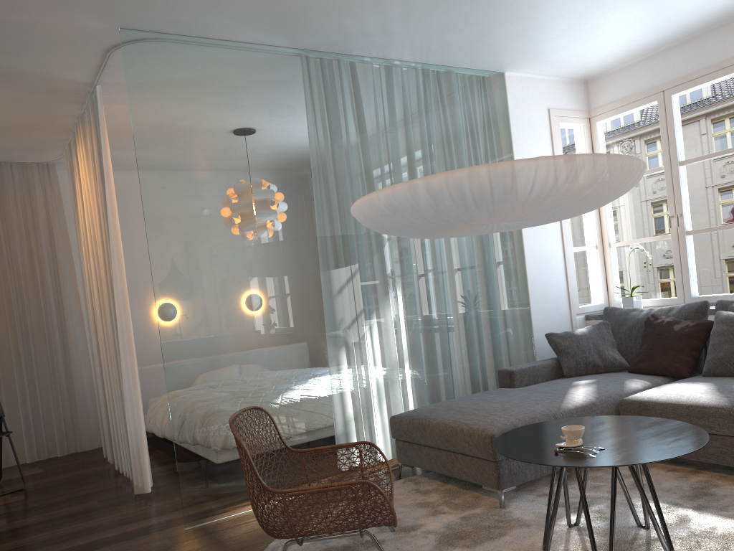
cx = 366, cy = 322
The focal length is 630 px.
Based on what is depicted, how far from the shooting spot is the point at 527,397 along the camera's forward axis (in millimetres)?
3893

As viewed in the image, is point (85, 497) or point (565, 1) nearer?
point (565, 1)

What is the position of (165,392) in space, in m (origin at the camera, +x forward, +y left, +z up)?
(6.34, 2.01, -0.69)

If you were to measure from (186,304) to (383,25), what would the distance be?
2.04 meters

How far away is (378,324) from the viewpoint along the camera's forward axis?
4.27 meters

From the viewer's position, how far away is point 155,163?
3.53 m

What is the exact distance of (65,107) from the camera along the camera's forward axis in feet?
15.0

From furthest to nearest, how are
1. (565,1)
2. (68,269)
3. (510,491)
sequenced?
(68,269)
(565,1)
(510,491)

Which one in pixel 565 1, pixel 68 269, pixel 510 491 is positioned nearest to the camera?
pixel 510 491

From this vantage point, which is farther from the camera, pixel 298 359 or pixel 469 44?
pixel 469 44

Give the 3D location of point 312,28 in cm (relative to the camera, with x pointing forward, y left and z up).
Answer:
(375, 32, 174)

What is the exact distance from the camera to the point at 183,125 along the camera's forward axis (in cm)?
362

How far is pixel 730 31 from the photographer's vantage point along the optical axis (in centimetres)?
440

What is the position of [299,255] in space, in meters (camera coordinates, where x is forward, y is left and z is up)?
(3.98, 0.42, 0.42)

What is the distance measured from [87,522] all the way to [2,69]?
2.79 meters

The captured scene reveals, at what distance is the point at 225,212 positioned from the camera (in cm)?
373

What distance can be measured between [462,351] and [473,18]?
221 centimetres

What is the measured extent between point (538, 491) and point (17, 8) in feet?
12.0

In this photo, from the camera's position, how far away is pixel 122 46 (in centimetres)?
346

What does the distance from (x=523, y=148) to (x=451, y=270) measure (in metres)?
1.25

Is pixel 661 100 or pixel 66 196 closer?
pixel 661 100

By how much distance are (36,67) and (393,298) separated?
263 cm

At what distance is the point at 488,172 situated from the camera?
257 centimetres
